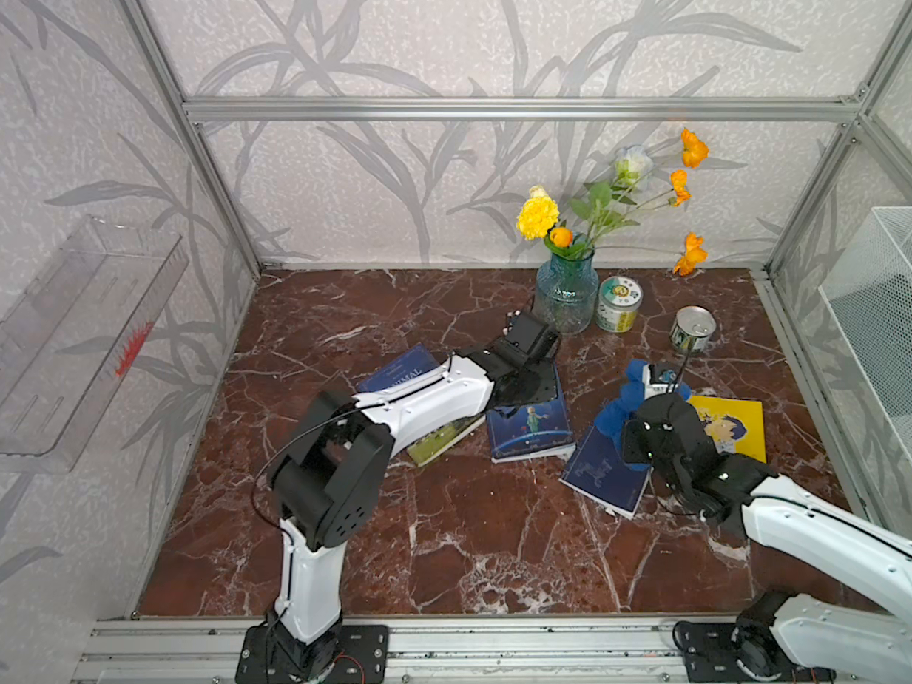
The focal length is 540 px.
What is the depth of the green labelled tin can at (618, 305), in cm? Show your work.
Real size ≈ 11.9 cm
Endpoints: (614, 334), (623, 276)
Apparent size = √((623 − 614)² + (334 − 276)²) = 59 px
Distance = focal length × real size / apparent size = 540 × 11.9 / 59 = 108.9 cm
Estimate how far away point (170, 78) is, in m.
0.904
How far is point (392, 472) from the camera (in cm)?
92.3
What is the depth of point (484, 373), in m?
0.654
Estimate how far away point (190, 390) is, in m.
1.030
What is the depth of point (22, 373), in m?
0.665
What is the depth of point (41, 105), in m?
0.693
